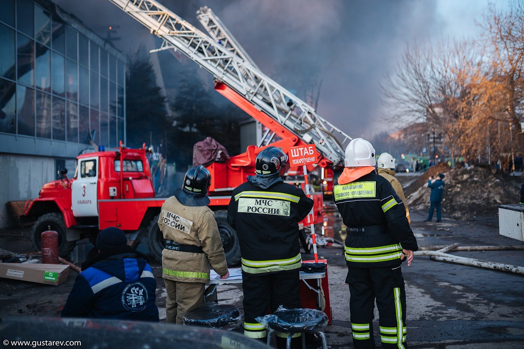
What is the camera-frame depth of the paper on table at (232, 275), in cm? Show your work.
Opposite edges: (209, 274), (241, 273)
Actual size across the line of sight ≈ 32.2 cm
Size in pixels = √((241 - 209)² + (274 - 273)²) = 32 px
Focal length ≈ 400 px
Depth = focal length · actual size / size in pixels = 400 · 32.2 / 32 = 402.5 cm
